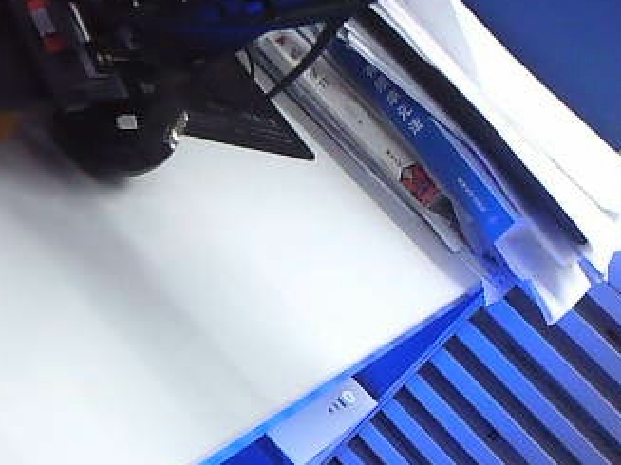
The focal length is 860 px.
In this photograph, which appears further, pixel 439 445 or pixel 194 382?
pixel 439 445

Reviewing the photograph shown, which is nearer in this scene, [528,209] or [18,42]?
[18,42]

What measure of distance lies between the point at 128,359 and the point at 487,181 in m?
0.404

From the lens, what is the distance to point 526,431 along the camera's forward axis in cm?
103.4

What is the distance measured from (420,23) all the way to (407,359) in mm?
428

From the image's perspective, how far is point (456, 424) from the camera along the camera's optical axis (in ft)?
3.512

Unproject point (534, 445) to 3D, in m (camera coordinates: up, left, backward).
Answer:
(-0.259, -0.273, -1.029)

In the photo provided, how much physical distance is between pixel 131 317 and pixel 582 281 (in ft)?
1.713

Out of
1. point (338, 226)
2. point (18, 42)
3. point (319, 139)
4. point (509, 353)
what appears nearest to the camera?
point (18, 42)

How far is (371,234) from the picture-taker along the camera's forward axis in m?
0.665

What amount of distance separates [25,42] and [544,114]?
0.566 metres

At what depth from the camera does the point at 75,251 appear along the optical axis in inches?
16.27

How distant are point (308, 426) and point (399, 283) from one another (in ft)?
1.204

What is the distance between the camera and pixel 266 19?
346 mm

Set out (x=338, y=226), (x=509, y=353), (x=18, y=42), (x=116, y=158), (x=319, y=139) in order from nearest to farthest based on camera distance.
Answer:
1. (x=18, y=42)
2. (x=116, y=158)
3. (x=338, y=226)
4. (x=319, y=139)
5. (x=509, y=353)

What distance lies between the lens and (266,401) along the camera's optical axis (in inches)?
16.70

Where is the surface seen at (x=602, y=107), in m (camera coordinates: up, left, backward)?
(0.135, -0.316, -0.939)

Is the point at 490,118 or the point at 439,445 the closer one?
the point at 490,118

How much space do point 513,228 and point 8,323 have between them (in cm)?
45.7

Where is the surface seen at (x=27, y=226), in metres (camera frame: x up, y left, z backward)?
(0.002, 0.131, -0.404)

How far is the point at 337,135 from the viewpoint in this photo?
2.506 ft

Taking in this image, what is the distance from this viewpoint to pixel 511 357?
1.026 metres

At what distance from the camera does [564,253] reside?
28.75 inches
